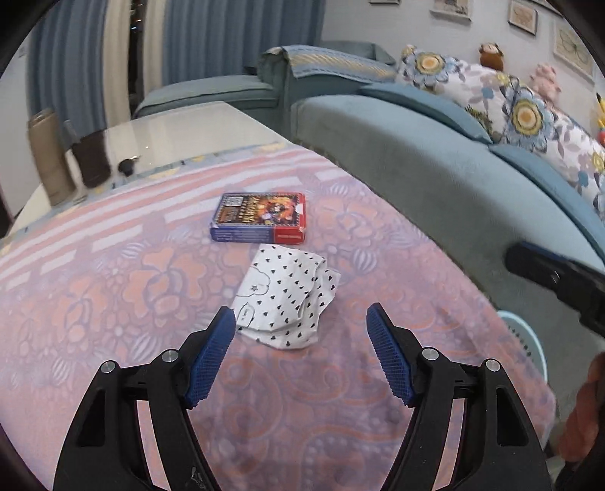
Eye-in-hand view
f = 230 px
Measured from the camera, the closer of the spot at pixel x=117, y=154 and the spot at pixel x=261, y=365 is the spot at pixel x=261, y=365.
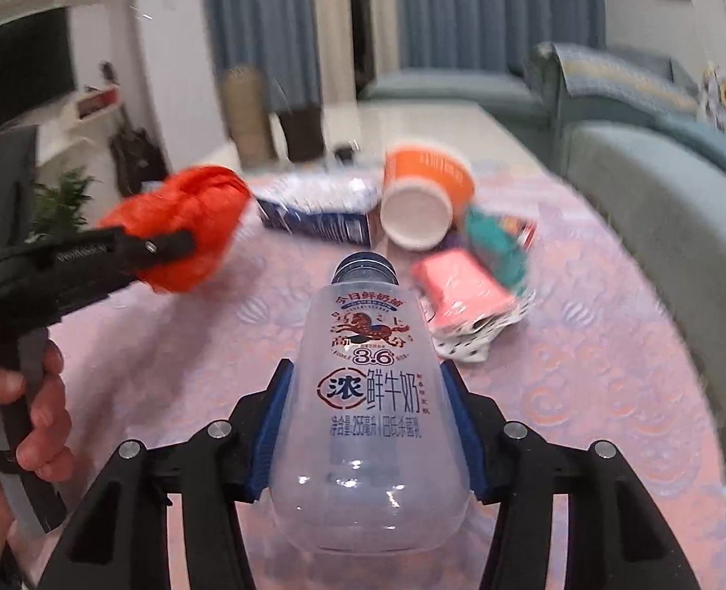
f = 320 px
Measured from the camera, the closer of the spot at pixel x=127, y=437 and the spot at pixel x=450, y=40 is the spot at pixel x=127, y=437.
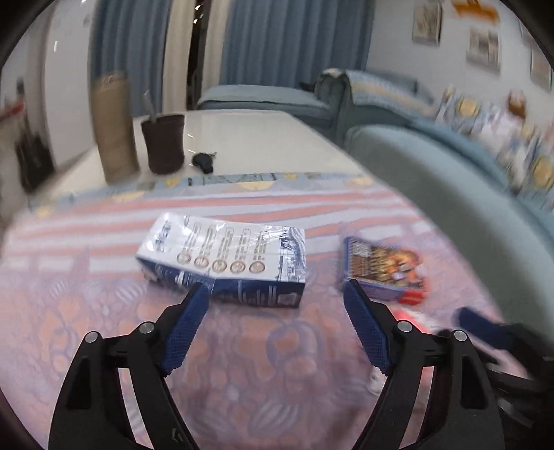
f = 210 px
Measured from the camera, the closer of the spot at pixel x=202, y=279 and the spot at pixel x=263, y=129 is the spot at pixel x=202, y=279.
